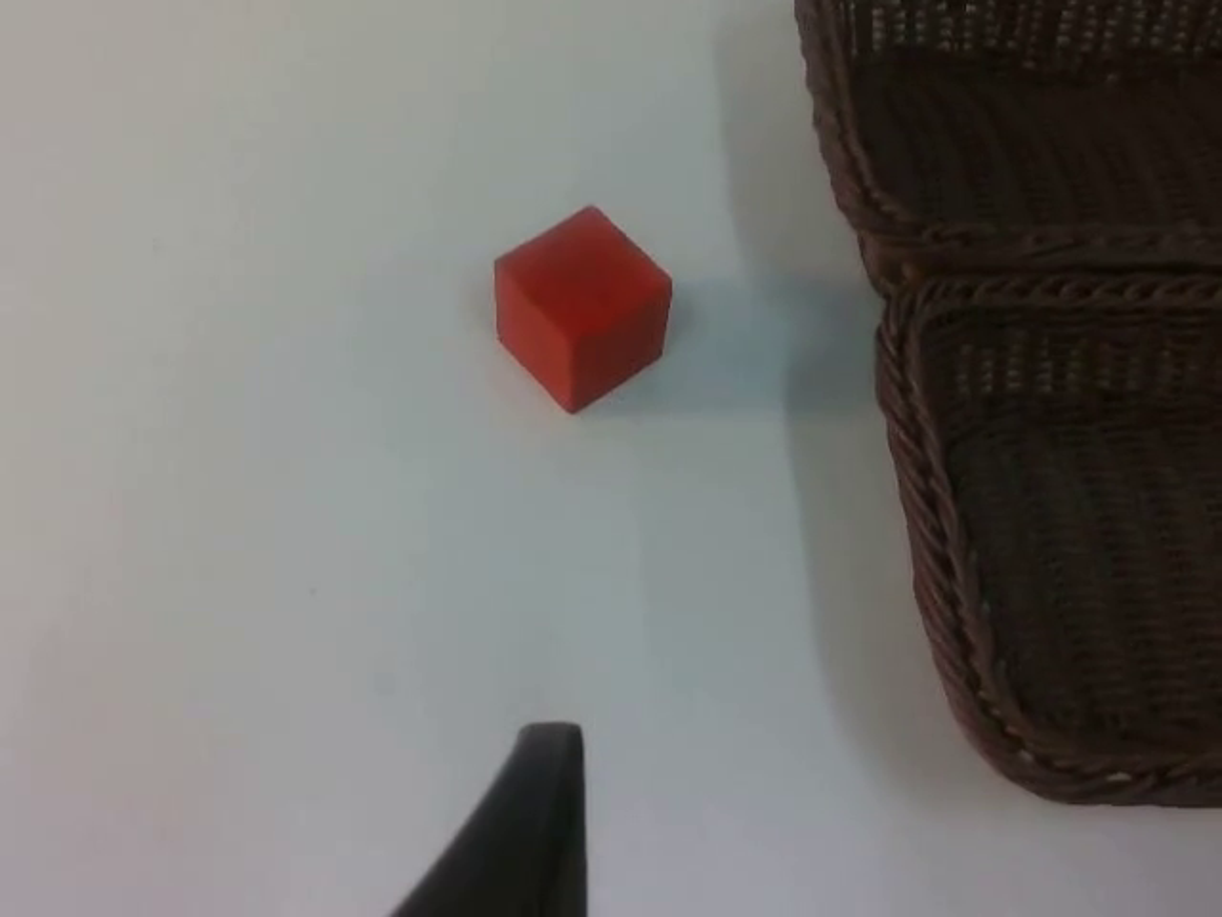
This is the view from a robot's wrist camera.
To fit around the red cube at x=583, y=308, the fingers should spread 6.6 cm.
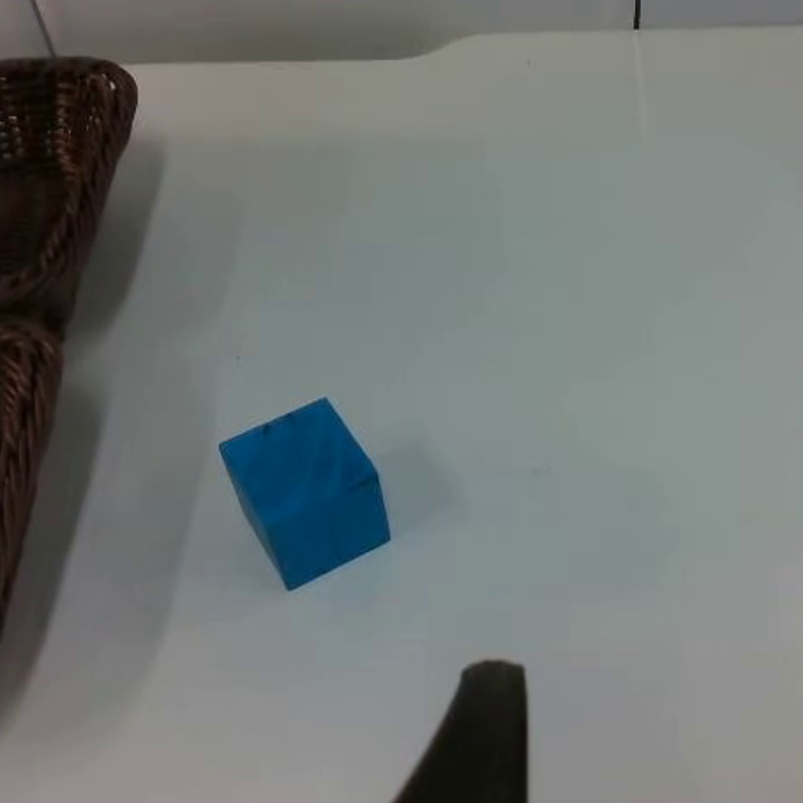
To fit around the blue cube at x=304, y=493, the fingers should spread 5.3 cm.
